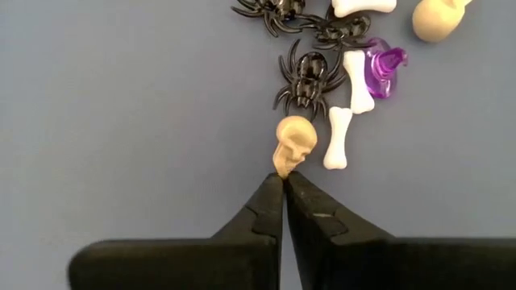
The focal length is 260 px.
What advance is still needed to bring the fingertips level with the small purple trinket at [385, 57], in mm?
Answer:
About 12 mm.
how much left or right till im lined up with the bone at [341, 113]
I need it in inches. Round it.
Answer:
1 in to the right.
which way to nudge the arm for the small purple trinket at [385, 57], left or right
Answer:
Right.
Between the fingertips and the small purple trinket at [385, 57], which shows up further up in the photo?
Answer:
The small purple trinket at [385, 57].
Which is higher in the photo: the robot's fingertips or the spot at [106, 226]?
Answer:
The robot's fingertips.
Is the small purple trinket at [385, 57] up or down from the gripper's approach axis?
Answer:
Up.
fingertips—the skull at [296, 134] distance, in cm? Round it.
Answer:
About 3 cm.
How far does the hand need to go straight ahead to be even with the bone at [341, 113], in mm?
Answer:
About 6 mm.
